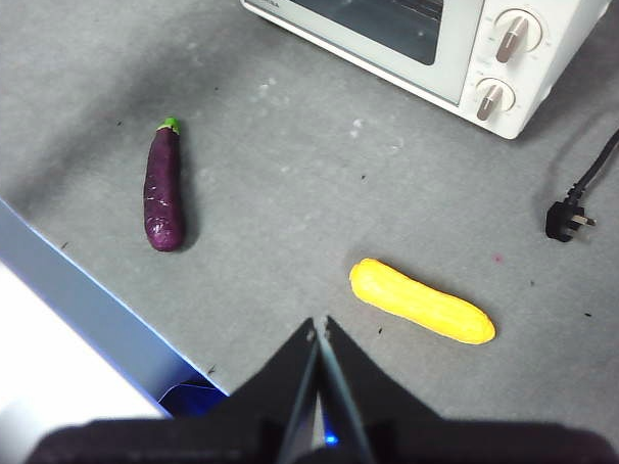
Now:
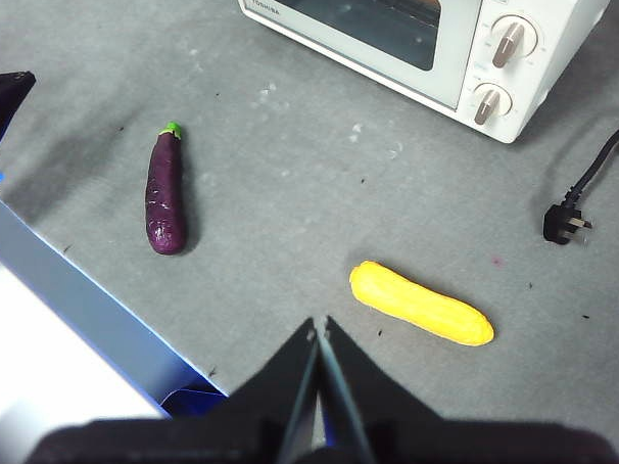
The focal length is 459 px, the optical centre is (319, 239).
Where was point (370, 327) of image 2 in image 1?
[370, 325]
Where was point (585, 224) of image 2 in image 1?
[588, 221]
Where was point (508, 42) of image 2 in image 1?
[512, 36]
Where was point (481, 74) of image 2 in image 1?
[484, 69]
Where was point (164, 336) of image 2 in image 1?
[163, 334]
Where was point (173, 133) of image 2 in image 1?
[171, 128]
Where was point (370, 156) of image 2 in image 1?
[370, 152]
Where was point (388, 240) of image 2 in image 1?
[389, 237]
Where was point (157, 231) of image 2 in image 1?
[156, 228]
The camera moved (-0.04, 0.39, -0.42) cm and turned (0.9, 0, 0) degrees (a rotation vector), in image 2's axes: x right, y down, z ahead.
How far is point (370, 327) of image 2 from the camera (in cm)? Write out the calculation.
In image 1: (370, 325)
Lens distortion: small
Corrected for the turn = (370, 325) rotated by (-0.9, 0, 0) degrees = (370, 332)
Disparity in y = 332 − 327 = 5 px, too small to triangulate
Depth by eye ≈ 43.3 cm
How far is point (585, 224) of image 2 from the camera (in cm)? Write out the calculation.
In image 1: (588, 221)
Lens distortion: small
Corrected for the turn = (588, 221) rotated by (-0.9, 0, 0) degrees = (588, 228)
Disparity in y = 228 − 224 = 4 px, too small to triangulate
Depth by eye ≈ 41.6 cm
